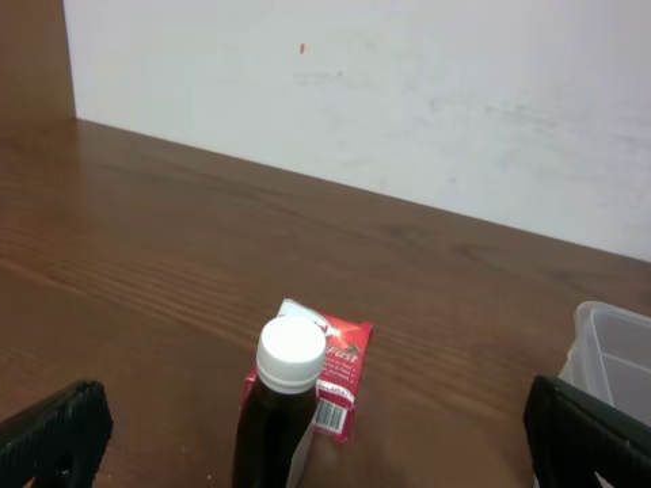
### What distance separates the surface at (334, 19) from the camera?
The distance from the camera to the surface at (334, 19) is 0.545 m.

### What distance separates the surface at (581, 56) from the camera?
The distance from the camera to the surface at (581, 56) is 0.498 m.

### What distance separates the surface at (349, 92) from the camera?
The distance from the camera to the surface at (349, 92) is 0.579 m.

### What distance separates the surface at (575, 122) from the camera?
The distance from the camera to the surface at (575, 122) is 0.529 m.

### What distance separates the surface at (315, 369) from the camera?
The distance from the camera to the surface at (315, 369) is 0.190 m.

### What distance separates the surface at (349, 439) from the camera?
The distance from the camera to the surface at (349, 439) is 0.283 m.

